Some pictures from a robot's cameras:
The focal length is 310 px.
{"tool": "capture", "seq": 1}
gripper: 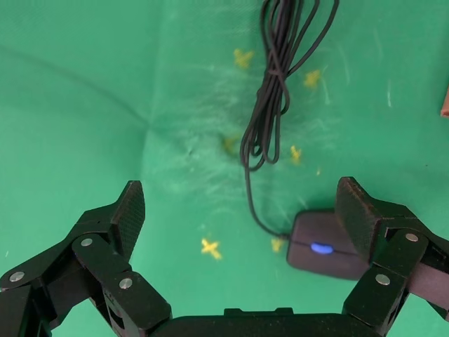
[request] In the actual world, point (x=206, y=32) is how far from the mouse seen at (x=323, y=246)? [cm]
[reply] about 20.0 centimeters
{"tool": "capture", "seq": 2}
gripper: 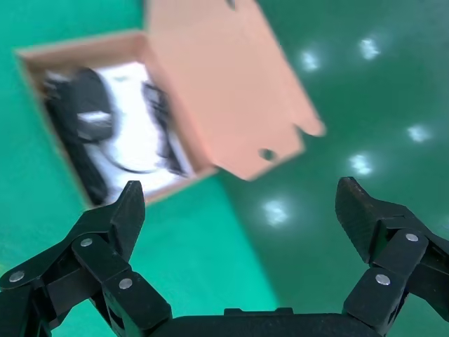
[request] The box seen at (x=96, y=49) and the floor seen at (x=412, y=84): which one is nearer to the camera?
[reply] the box
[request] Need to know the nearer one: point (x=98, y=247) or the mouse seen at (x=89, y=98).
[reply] point (x=98, y=247)
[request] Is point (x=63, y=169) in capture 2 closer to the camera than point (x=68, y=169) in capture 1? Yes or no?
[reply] no
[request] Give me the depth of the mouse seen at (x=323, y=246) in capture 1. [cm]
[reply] about 27.1 centimeters
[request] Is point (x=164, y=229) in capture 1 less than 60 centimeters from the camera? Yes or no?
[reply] yes
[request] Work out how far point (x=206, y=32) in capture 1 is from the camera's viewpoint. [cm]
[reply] about 21.6 centimeters
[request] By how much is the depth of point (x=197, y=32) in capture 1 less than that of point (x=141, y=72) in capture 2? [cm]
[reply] 29.0 centimeters
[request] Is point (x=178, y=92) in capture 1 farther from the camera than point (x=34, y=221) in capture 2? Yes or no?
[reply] no
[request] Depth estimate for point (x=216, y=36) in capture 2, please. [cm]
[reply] about 51.7 centimeters
